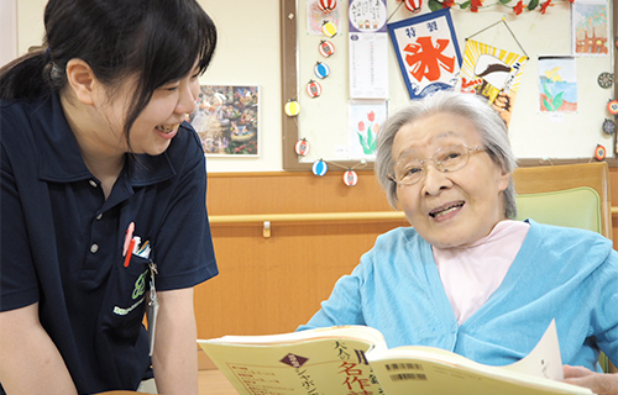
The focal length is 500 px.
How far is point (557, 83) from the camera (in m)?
3.16
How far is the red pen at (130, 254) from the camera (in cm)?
107.4
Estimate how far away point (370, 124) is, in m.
3.06
